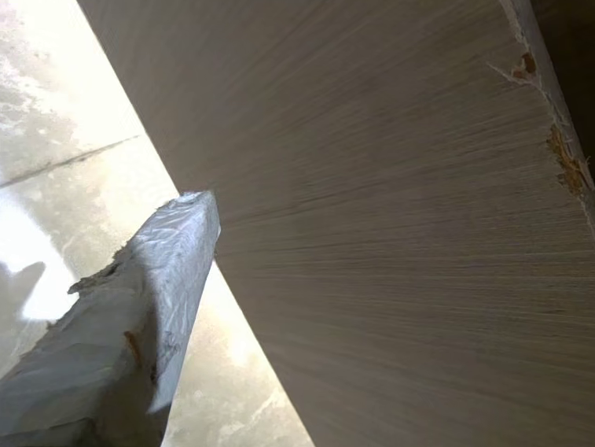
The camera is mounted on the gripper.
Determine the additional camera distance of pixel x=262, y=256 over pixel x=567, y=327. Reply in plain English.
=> 12.2 cm, approximately.
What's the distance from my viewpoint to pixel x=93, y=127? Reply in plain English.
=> Depth: 44.5 cm.
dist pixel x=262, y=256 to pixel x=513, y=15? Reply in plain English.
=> Roughly 16.8 cm.
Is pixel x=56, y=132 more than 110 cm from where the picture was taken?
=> no
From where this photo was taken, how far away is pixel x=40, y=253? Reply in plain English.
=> Estimated at 42.0 cm.
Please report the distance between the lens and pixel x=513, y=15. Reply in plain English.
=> Estimated at 9.8 cm.
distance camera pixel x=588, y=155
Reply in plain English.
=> I'd estimate 10.7 cm.
